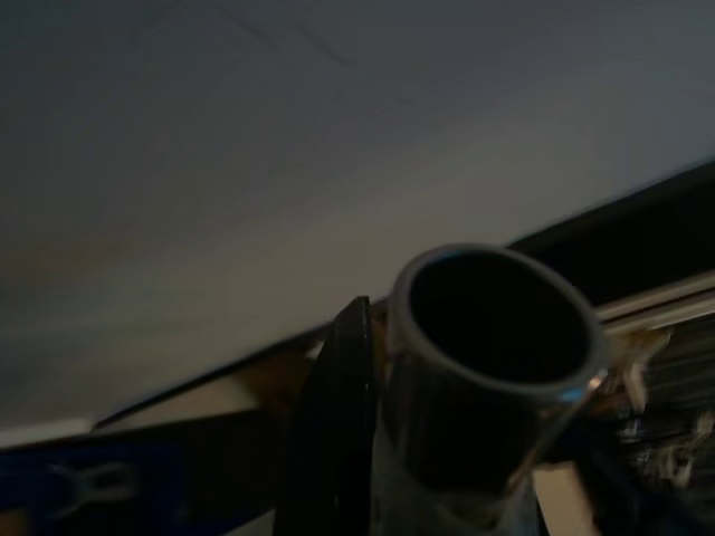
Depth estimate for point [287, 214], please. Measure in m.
0.190 m

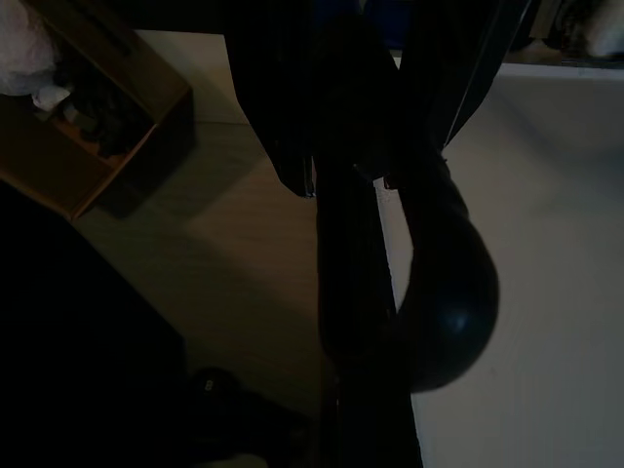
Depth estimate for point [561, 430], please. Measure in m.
0.176 m

